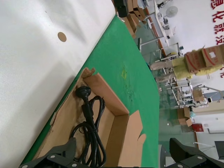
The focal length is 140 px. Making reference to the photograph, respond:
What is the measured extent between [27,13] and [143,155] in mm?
595

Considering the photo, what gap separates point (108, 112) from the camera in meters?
0.428

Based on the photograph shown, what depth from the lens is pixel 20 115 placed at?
9.14 inches

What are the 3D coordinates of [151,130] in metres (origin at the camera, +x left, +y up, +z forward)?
(-0.193, -0.226, 0.683)

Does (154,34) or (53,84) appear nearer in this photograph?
(53,84)

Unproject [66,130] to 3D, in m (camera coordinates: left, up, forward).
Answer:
(0.099, -0.099, 0.293)

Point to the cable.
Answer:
[89,120]

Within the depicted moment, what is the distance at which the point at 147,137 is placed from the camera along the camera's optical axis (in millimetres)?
630

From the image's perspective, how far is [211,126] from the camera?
214.71 inches

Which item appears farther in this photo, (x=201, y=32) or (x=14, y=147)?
(x=201, y=32)

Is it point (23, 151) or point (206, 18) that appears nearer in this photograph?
point (23, 151)

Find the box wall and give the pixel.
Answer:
(105, 89)

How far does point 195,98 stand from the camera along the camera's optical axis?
438.4cm

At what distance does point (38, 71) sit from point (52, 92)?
0.051 metres

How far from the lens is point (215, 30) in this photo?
4.042 meters

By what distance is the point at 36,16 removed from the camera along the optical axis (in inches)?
11.81

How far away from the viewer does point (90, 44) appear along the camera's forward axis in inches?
17.52

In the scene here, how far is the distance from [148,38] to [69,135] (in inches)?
176.07

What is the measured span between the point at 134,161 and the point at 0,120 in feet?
1.396
